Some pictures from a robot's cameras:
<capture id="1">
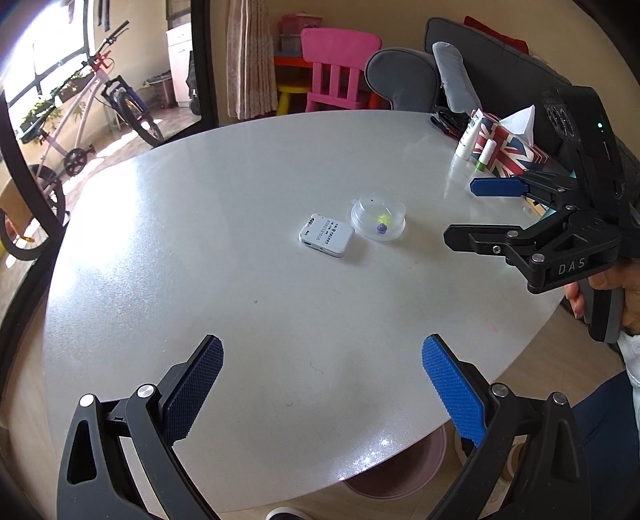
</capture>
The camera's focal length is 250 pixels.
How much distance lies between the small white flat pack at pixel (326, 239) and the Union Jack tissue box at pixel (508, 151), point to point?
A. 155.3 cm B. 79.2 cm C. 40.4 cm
C
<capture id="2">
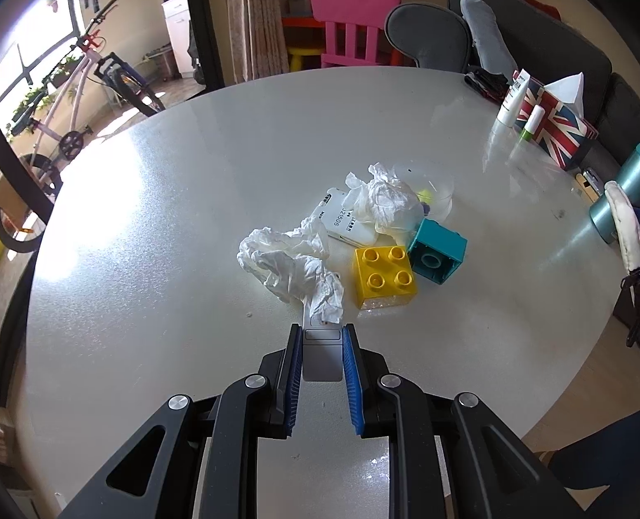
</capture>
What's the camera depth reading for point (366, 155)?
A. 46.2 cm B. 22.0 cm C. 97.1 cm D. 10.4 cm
B
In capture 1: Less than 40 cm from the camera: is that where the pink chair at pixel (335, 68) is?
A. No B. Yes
A
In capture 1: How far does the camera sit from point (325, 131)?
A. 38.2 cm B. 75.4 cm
A
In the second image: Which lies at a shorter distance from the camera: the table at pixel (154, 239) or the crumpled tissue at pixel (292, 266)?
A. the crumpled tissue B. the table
A
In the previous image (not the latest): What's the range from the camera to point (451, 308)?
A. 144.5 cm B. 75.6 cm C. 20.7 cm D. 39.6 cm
C
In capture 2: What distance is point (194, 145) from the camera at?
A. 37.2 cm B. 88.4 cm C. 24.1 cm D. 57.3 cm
C
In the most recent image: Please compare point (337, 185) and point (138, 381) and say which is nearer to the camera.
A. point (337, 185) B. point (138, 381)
B
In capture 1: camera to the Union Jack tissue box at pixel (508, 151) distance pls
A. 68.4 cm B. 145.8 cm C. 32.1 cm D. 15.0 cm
C
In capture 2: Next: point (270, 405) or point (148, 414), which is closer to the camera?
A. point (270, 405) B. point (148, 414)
A
